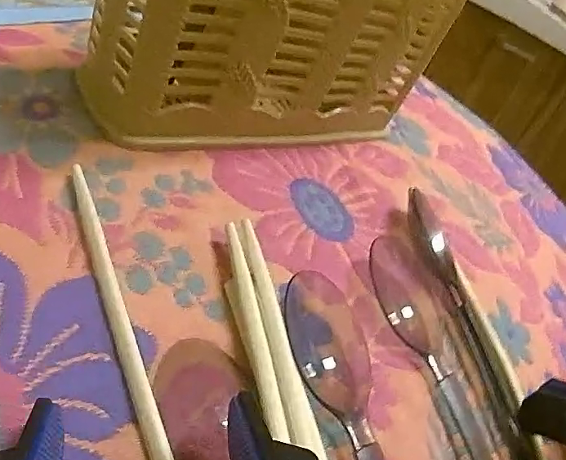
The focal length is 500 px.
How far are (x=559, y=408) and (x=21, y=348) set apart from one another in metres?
0.209

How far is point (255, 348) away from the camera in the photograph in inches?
6.26

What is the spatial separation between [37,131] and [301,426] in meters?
0.157

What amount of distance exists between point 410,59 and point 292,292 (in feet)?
0.526

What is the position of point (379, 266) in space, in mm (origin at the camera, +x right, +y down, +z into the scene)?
(44, 16, 224)

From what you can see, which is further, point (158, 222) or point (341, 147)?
point (341, 147)

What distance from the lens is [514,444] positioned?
19.2cm

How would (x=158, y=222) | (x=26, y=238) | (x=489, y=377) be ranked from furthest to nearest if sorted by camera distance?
(x=489, y=377) → (x=158, y=222) → (x=26, y=238)

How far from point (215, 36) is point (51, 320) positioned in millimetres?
124

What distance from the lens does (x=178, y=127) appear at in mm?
215

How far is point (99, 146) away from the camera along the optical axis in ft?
0.656

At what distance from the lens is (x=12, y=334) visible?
13.0 centimetres

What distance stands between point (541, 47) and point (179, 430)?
93.9 cm

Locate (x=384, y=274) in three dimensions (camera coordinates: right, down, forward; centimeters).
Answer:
(4.6, 1.9, 22.2)

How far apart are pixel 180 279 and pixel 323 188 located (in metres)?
0.100

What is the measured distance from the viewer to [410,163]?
1.004ft

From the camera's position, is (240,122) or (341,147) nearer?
(240,122)

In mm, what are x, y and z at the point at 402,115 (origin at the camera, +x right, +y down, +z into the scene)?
(89, -83, 353)

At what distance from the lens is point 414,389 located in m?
0.186

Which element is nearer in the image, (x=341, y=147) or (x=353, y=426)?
(x=353, y=426)

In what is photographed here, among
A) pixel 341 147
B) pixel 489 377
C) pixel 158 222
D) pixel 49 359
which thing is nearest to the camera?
pixel 49 359

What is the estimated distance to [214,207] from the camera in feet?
0.666

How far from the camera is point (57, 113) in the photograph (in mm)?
205
